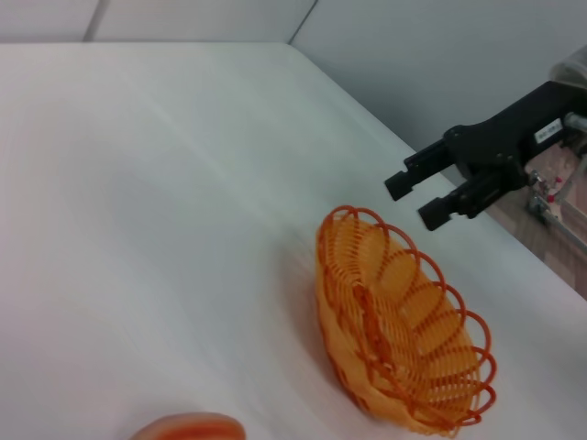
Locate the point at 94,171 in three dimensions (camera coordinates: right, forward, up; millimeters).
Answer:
(-125, 365, 33)

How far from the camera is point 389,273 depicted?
1.318 ft

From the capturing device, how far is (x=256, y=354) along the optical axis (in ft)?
1.08

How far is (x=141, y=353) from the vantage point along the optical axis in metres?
0.29

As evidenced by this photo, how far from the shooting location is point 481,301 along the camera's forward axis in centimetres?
54.0

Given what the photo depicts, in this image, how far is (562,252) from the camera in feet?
7.28

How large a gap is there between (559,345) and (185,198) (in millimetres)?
413

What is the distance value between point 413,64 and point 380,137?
142 millimetres

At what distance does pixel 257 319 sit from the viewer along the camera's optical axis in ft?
1.15

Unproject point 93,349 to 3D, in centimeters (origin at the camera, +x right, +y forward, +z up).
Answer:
(-9.5, 27.4, -6.2)

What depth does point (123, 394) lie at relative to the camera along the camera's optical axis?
267 mm

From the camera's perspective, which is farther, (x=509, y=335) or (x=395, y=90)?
(x=395, y=90)

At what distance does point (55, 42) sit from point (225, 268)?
0.24 metres

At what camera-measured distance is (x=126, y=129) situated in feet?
1.37

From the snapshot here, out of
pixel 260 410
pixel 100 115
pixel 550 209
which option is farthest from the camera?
pixel 550 209

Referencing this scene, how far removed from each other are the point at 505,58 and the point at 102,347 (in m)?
0.66

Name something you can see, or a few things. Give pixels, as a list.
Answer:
- bread (188, 427)
- basket (398, 343)

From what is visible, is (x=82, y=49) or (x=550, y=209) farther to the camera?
(x=550, y=209)
